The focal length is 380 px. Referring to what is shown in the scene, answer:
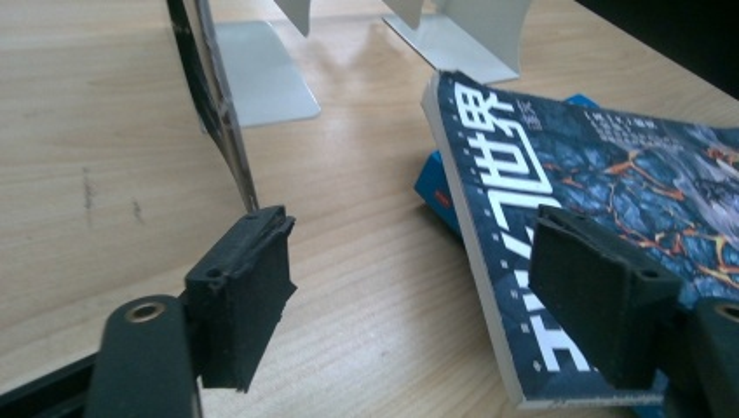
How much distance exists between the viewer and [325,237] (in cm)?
21.2

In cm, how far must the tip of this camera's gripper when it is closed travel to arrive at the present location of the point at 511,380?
6.3

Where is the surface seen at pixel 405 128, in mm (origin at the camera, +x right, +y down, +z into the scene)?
(26, -62, 289)

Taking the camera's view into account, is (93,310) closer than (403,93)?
Yes

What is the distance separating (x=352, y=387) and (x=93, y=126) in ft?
0.705

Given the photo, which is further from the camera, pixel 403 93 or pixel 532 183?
pixel 403 93

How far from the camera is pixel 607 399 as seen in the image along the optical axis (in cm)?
12.5

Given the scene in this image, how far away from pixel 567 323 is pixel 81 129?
268 mm

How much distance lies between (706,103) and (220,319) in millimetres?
576

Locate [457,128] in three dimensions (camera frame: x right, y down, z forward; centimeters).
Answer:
(4.8, -4.5, 20.8)

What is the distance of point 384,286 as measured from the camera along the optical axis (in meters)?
0.200

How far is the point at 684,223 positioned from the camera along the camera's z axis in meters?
0.198

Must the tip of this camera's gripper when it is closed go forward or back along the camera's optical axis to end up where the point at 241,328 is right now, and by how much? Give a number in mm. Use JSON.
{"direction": "back", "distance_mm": 44}

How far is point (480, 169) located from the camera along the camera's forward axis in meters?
0.189

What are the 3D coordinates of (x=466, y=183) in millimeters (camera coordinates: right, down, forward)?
(45, -12, 179)

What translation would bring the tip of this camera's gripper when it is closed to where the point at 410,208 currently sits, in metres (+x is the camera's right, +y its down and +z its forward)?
(0.015, -0.008, 0.125)

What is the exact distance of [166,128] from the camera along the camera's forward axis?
0.239 meters

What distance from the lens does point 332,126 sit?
273 mm

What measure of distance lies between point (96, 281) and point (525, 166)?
0.713ft

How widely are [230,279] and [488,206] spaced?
0.133 m

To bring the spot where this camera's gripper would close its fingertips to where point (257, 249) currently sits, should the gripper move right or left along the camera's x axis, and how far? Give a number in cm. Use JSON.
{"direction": "left", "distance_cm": 3.3}

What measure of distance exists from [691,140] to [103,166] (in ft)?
1.237

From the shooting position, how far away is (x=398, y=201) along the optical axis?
24.0 centimetres

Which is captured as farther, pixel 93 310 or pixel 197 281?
pixel 93 310

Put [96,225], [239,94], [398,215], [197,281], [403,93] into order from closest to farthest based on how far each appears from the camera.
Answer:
1. [197,281]
2. [96,225]
3. [398,215]
4. [239,94]
5. [403,93]

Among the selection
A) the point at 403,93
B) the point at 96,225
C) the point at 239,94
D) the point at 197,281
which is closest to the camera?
the point at 197,281

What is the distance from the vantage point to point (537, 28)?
0.473 metres
